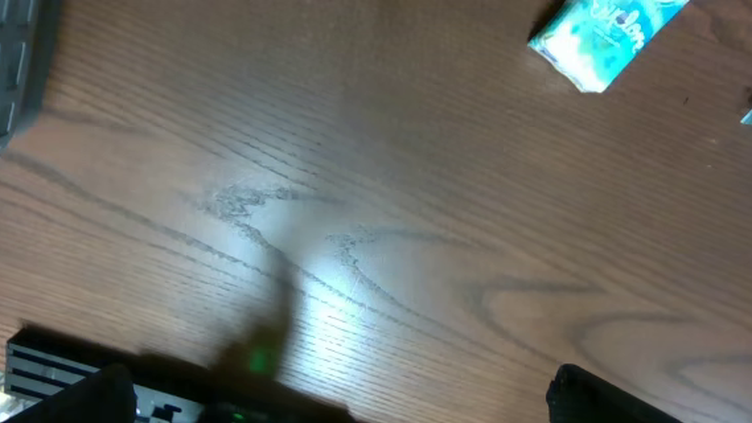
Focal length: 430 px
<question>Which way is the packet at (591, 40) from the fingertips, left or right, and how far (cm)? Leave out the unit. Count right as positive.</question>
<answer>14.7</answer>
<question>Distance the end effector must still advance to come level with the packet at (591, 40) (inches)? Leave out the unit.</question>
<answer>7.9</answer>
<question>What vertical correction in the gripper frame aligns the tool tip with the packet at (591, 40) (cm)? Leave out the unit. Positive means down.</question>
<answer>-6.7</answer>
